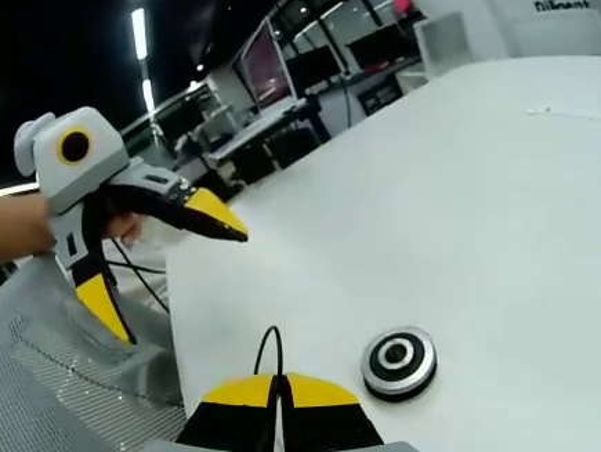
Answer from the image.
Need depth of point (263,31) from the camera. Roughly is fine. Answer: 624 millimetres
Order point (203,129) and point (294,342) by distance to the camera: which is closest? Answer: Point (294,342)
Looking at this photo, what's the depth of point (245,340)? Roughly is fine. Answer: 233 millimetres
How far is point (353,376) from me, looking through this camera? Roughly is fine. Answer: 162 millimetres
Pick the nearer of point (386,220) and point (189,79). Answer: Point (386,220)
